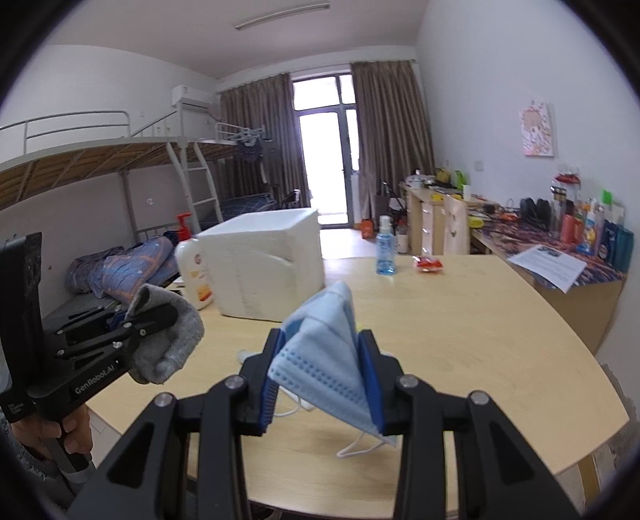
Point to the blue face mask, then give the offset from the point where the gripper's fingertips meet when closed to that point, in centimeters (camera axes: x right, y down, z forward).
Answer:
(324,352), offset (0.0, -0.5, -3.8)

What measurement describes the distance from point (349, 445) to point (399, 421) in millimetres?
177

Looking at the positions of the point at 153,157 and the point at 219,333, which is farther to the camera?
the point at 153,157

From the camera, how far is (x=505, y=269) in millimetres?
486

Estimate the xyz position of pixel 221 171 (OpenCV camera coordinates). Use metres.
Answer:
(-1.719, -1.749, 3.749)

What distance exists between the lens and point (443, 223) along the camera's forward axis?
1.58 m

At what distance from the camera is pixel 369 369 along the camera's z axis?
91mm

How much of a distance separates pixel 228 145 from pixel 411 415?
3.04 m

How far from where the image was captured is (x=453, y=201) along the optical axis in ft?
3.07

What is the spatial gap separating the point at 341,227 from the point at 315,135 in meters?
1.60

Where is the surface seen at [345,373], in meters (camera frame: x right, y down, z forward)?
(0.010, 0.040, 0.092)

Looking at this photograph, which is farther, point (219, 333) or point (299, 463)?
point (219, 333)

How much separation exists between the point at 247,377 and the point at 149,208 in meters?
3.17

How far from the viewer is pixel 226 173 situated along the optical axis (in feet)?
12.60

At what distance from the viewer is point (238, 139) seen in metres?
2.60

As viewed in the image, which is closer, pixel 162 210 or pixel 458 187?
pixel 458 187

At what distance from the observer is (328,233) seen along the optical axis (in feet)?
12.44

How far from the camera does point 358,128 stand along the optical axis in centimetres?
320.4
